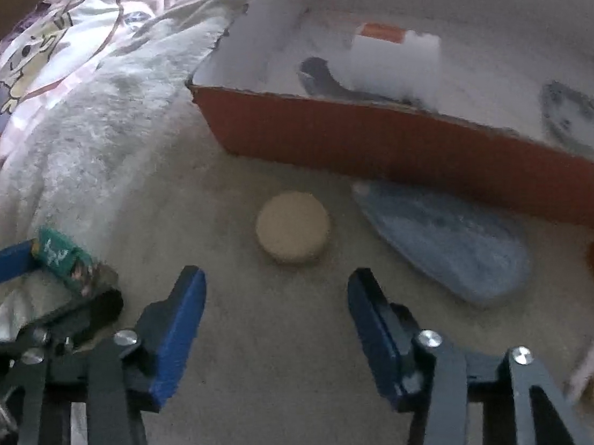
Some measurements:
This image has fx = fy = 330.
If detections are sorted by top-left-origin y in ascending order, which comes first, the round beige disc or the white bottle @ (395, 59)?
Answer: the white bottle
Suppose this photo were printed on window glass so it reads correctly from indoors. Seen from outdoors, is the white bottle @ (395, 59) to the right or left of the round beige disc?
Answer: left
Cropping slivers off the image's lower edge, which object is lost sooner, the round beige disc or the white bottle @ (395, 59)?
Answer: the round beige disc
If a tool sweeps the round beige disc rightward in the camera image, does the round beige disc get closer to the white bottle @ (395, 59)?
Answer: yes
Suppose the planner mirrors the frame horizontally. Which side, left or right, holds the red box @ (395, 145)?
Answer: left
